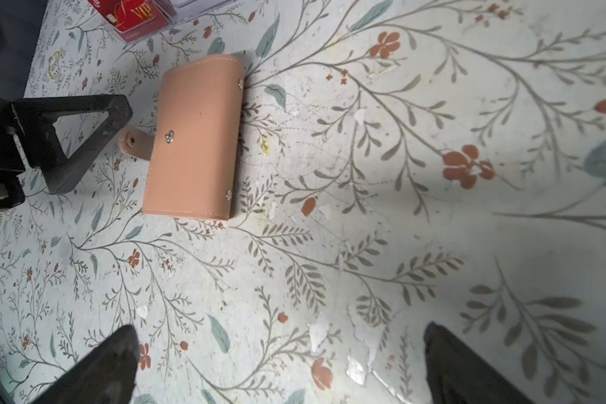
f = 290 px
the floral table cover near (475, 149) observed depth: 13 centimetres.
the floral table cover up/down from approach axis (gripper frame): 4 centimetres up.
the peach card holder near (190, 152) in-plane fingertip correction: 6 centimetres left, then 1 centimetre up.
lateral correction for the floral table cover: 9 centimetres right.
